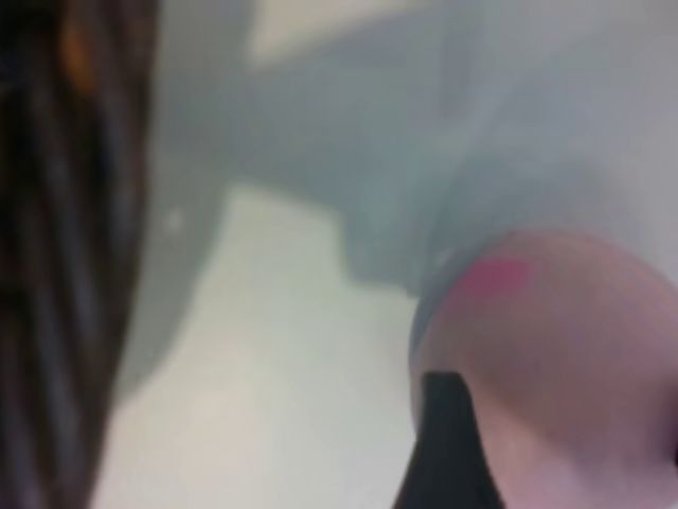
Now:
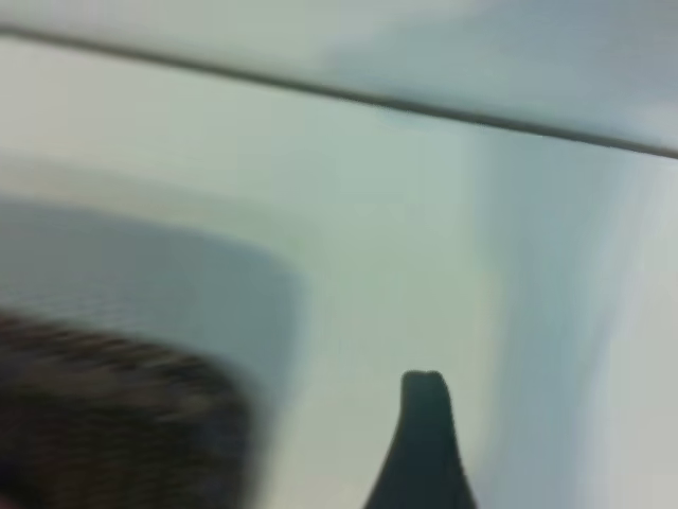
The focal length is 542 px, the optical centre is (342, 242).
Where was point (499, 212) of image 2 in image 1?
out of view
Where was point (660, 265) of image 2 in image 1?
out of view
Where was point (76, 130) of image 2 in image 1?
out of view
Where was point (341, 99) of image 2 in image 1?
out of view
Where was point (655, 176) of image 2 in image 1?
out of view
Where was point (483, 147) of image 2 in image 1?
out of view
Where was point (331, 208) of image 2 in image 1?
out of view
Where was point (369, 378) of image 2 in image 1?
out of view
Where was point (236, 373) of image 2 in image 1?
out of view
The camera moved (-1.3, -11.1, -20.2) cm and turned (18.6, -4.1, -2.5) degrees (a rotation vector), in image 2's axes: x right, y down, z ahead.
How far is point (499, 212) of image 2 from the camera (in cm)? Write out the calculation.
Same point in image 1: out of view, so can't triangulate
Depth by eye ≈ 32.9 cm
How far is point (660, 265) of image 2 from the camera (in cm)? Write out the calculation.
Same point in image 1: out of view, so can't triangulate
Depth by eye ≈ 32.7 cm
